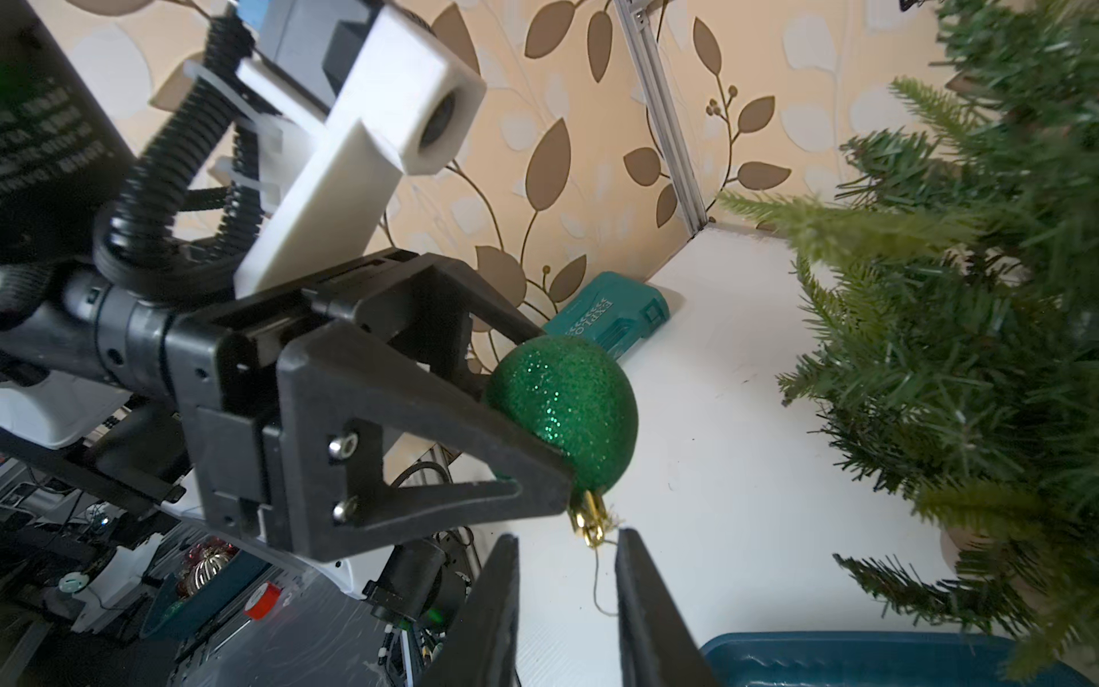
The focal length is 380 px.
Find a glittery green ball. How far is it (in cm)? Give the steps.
Location: (558, 385)
Endpoints: (515, 348), (630, 459)
Size in pixels = sqrt((630 - 515)^2 + (459 - 348)^2) = 160 px
Actual size ≈ 5.6 cm
Depth = focal length * actual size / size in pixels = 380 * 5.6 / 160 = 13.3 cm
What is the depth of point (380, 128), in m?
0.109
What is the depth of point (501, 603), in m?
0.075
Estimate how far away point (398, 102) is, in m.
0.107
